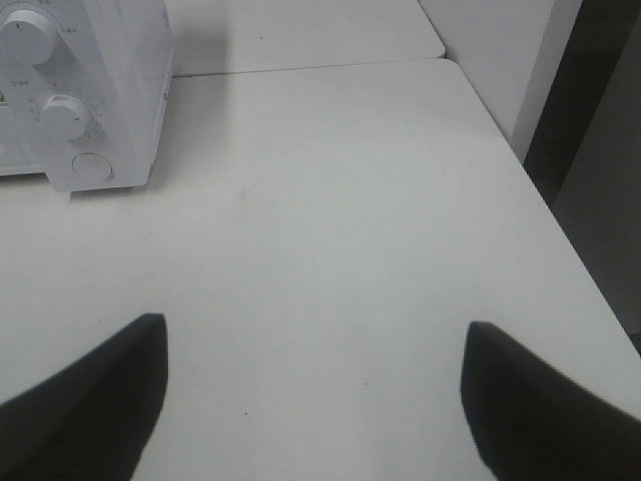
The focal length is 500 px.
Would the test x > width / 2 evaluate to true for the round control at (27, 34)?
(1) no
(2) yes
(1)
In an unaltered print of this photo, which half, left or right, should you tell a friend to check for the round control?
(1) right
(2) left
(2)
